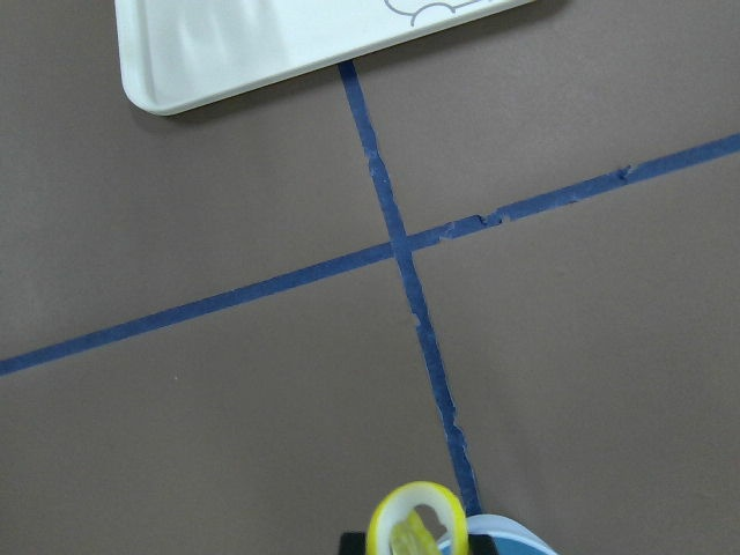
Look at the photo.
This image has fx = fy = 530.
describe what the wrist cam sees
A grey-brown surface with strips of blue tape crossing near the middle. Part of a white tray with rounded corners shows at the top. At the bottom edge there's a yellow and white ring-like object between dark gripper tips, with a round blue item with a pale rim partly visible beside it.
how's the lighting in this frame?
Fairly dim and even
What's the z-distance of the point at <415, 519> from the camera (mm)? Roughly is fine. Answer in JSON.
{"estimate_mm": 167}
